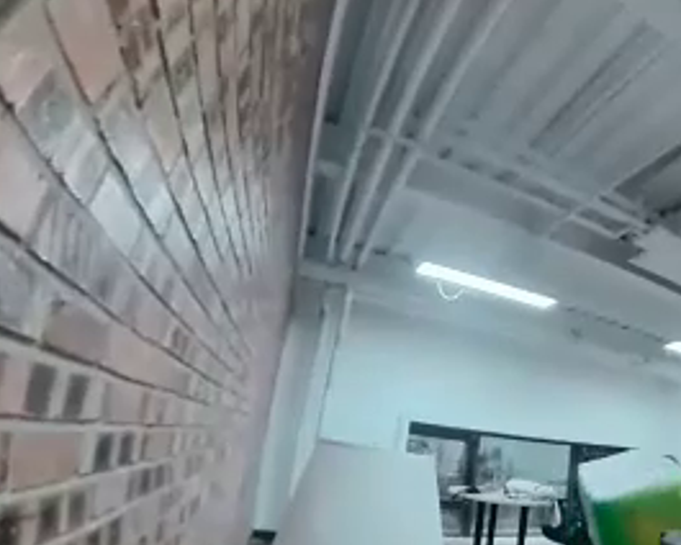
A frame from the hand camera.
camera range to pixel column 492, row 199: 95.2 in
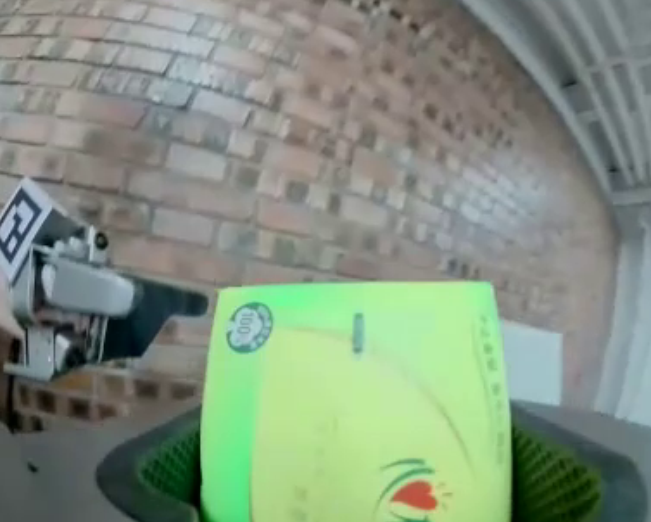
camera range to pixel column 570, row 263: 44.0 in
